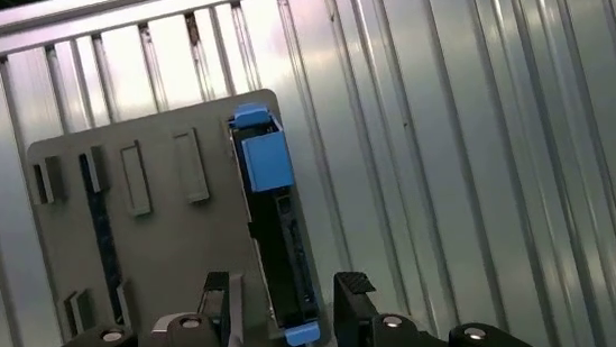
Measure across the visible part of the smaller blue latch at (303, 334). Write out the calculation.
Actual size ≈ 1.6 cm
Edges: (286, 339), (319, 330)
Size in pixels = √((319 − 286)² + (339 − 330)²) = 34 px
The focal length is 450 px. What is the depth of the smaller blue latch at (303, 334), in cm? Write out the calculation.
Depth = focal length × actual size / size in pixels = 450 × 1.6 / 34 = 21.2 cm
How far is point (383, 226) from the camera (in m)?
0.379
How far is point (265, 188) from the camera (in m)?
0.213
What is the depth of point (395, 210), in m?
0.377
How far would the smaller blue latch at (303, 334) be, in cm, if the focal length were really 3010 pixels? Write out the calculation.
Depth = focal length × actual size / size in pixels = 3010 × 1.6 / 34 = 141.6 cm
